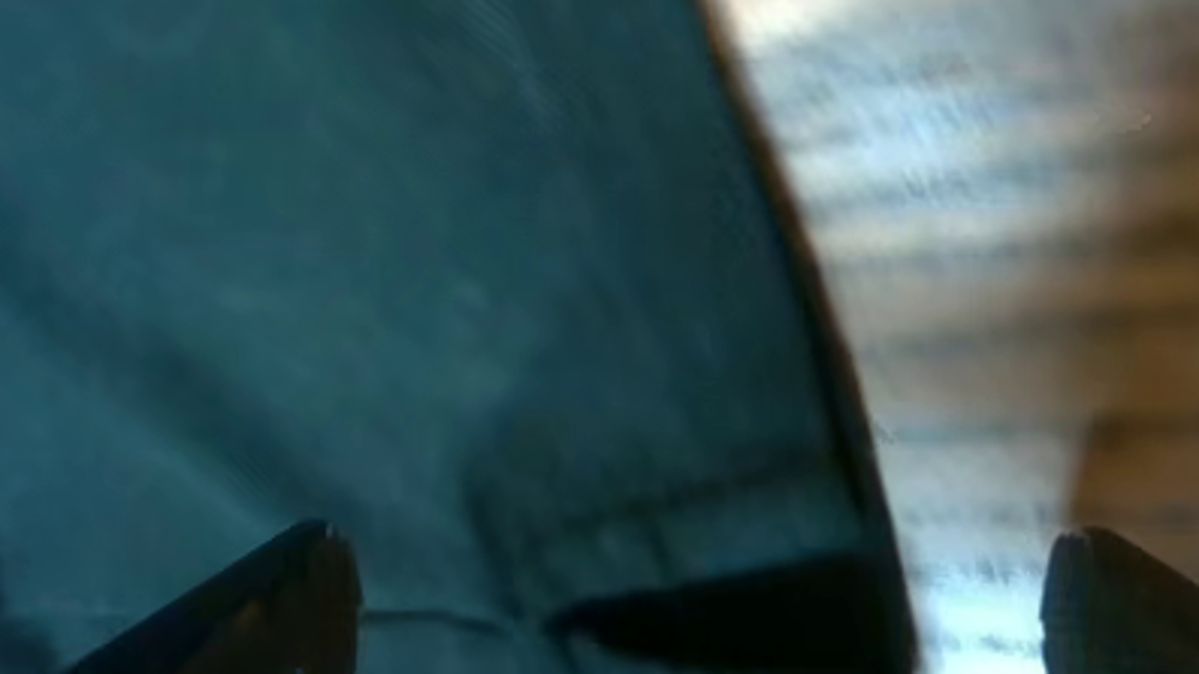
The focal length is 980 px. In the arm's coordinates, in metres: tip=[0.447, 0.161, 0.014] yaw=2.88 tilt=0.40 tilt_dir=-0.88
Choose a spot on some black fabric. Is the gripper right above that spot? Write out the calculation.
Black fabric: pixel (261, 234)
Where the gripper would land: (746, 499)
Error right in the image ≈ -0.066 m
Error up in the image ≈ 0.026 m
Image right, in the arm's axes = (cos(yaw), sin(yaw)) = (cos(2.88), sin(2.88)) = (-0.966, 0.259)
Image up, in the arm's axes = (-sin(yaw), cos(yaw)) = (-0.259, -0.966)
Move = error right × image right + error up × image up = -0.066 × (-0.966, 0.259) + 0.026 × (-0.259, -0.966) = (0.057, -0.042) m
Goal = tip + move = (0.447, 0.161) + (0.057, -0.042) = (0.504, 0.119) m
Length of the move = √(0.057² + (-0.042)²) = 0.071 m
Lined up (within 0.02 m)? 0.071 ≥ 0.02, so no
